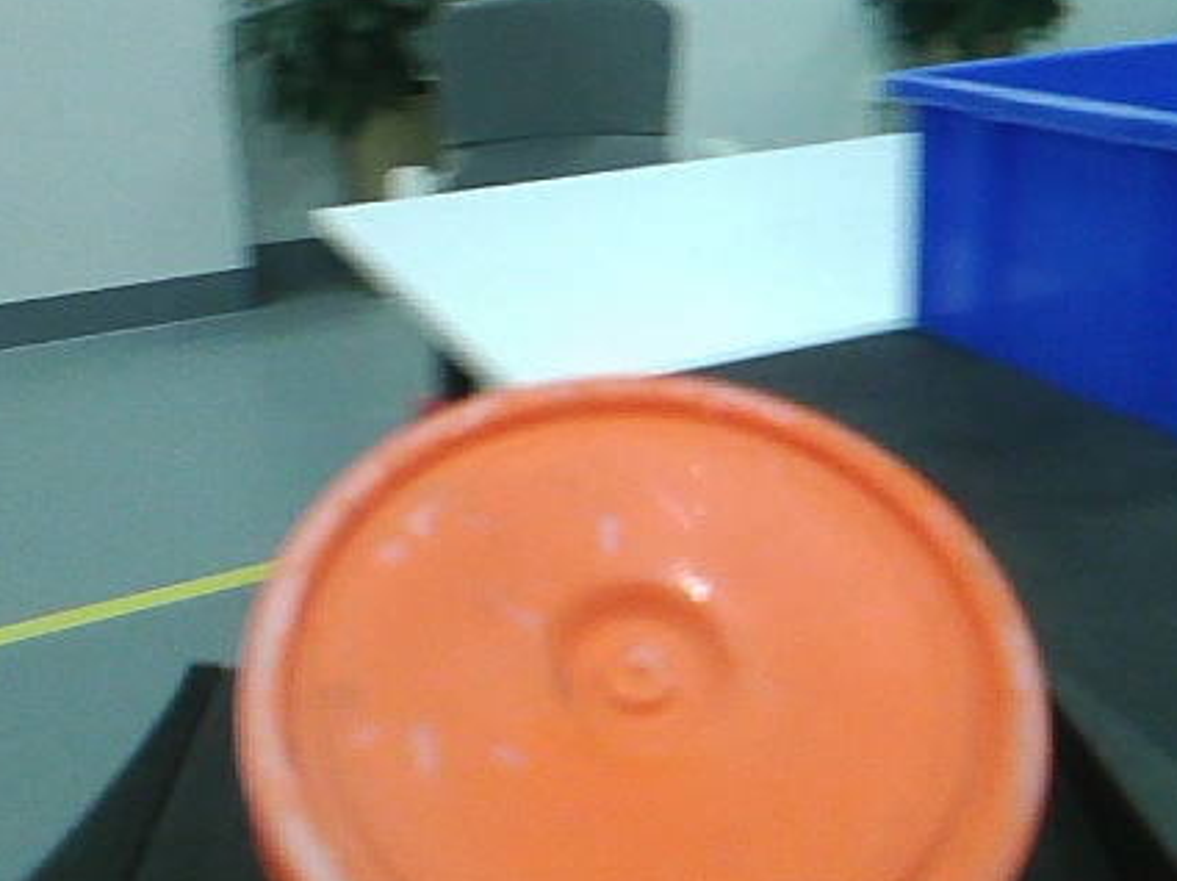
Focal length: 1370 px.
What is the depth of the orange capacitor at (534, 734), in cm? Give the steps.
Actual size ≈ 5.0 cm
Edges: (239, 734), (1050, 734)
Size in the image = 1050 − 239 = 811 px
Distance from the camera = focal length × actual size / size in the image = 1370 × 5.0 / 811 = 8.4 cm
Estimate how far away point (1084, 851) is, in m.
0.091
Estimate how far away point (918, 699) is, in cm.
8.6
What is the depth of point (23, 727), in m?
2.091
